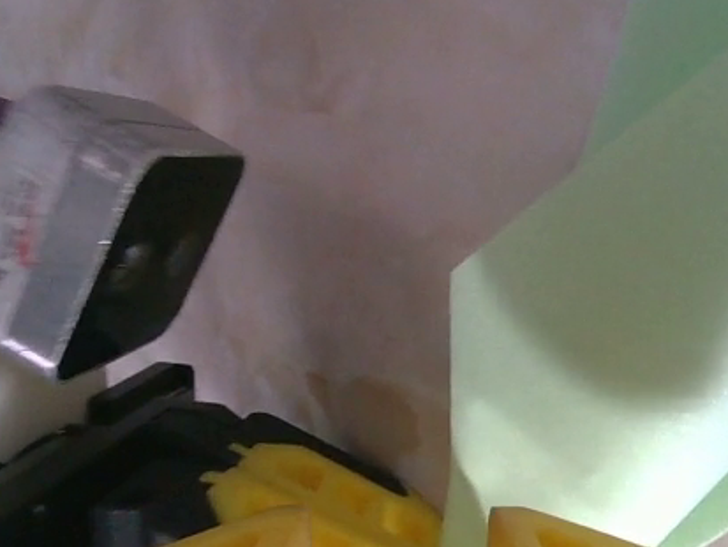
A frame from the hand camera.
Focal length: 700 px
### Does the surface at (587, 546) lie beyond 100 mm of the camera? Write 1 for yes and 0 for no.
0

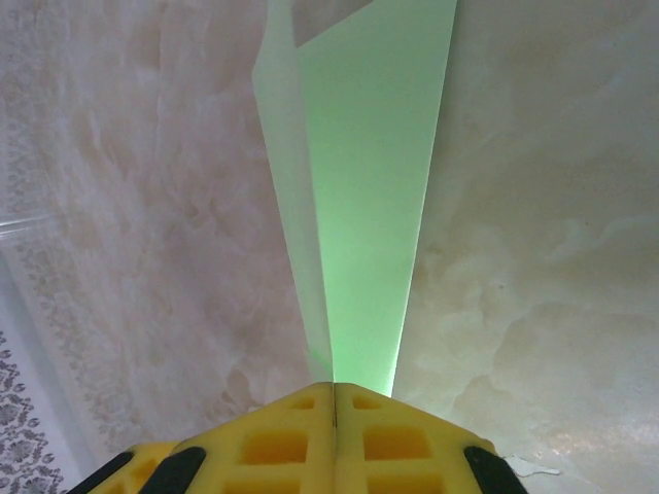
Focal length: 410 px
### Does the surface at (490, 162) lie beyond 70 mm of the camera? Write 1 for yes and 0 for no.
1

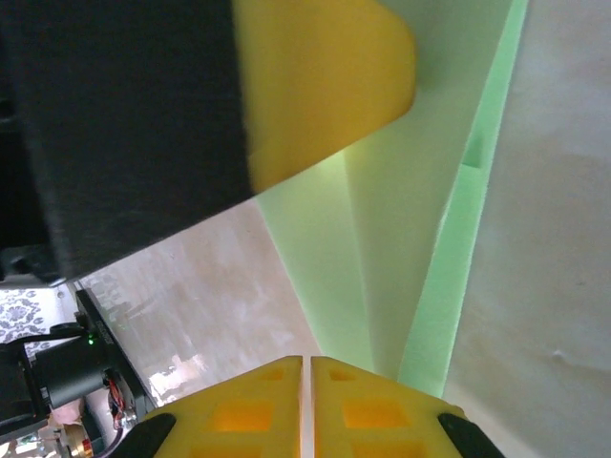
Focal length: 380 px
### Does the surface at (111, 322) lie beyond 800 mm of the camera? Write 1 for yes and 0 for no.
0

